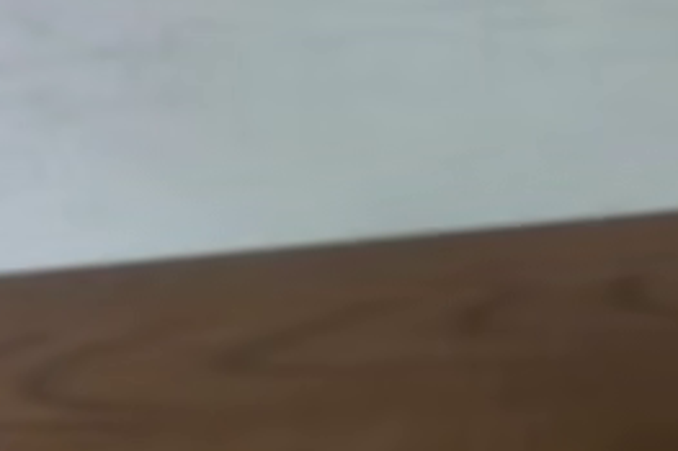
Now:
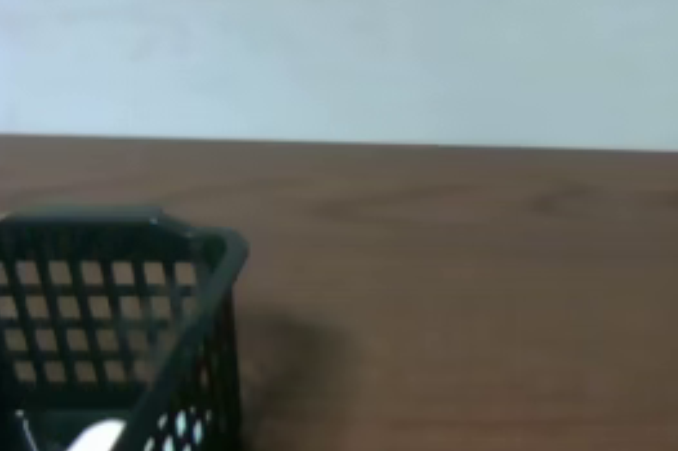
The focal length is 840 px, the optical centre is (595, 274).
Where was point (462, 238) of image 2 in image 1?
[382, 384]
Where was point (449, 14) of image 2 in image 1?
[337, 107]
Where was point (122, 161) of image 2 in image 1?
out of view
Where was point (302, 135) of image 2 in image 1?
[197, 246]
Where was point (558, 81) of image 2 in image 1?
[471, 161]
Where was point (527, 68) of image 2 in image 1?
[434, 152]
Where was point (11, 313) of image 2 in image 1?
out of view
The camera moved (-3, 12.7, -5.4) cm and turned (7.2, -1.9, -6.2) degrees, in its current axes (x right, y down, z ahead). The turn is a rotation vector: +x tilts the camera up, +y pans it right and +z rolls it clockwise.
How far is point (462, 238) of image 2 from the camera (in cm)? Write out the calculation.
Same point in image 1: (382, 384)
Lens distortion: small
Corrected for the turn = (382, 384) rotated by (-7.2, 1.9, 6.2) degrees = (390, 469)
Shift in y = 469 - 238 = 231 px
Pixels from centre = 469 - 274 = 195 px
Depth = (focal length × move down - pixels from centre × move ahead) / shift = (840 × 12.7 - 195 × (-5.4)) / 231 = (10668 - (-1053)) / 231 = 11721 / 231 = 50.7 cm
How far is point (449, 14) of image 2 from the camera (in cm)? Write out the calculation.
Same point in image 1: (337, 107)
Lens distortion: small
Corrected for the turn = (337, 107) rotated by (-7.2, 1.9, 6.2) degrees = (385, 191)
Shift in y = 191 - 14 = 177 px
Pixels from centre = 191 - 274 = -83 px
Depth = (focal length × move down - pixels from centre × move ahead) / shift = (840 × 12.7 - (-83) × (-5.4)) / 177 = (10668 - 448.2) / 177 = 10219.8 / 177 = 57.7 cm
